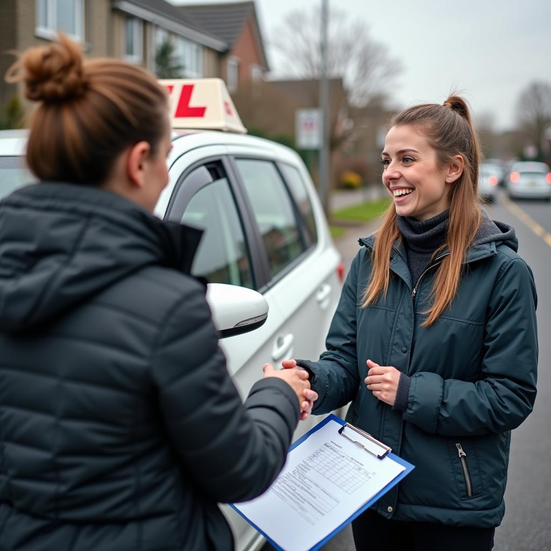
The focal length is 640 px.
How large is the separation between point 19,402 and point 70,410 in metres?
0.11

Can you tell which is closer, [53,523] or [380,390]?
[53,523]

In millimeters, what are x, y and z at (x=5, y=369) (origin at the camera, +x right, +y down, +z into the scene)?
(-507, 176, 1203)

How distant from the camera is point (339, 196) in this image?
32.7m

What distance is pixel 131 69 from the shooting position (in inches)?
48.6

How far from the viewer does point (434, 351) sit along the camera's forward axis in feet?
6.00

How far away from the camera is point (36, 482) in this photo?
46.6 inches

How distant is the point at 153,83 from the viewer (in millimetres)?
1247

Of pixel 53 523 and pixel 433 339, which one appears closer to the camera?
pixel 53 523

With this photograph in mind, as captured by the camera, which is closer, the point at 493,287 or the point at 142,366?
the point at 142,366

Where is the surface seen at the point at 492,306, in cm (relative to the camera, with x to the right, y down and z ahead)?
(60, 9, 178)

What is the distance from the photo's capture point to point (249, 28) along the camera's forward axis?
35.8 meters

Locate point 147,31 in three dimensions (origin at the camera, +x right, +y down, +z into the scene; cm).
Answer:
(-498, -946, 2489)

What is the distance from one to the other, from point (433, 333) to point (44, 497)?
112 cm

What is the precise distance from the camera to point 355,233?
1603cm

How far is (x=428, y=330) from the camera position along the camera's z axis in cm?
184

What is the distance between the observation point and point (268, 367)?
158 cm

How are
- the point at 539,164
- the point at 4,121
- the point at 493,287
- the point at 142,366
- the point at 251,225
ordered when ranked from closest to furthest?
the point at 142,366
the point at 493,287
the point at 251,225
the point at 4,121
the point at 539,164

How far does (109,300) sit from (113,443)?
26 centimetres

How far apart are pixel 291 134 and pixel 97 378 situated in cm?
2529

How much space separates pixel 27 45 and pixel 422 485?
17809 mm

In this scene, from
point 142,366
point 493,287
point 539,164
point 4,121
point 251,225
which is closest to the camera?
point 142,366

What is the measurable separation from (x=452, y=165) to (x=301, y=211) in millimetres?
2083
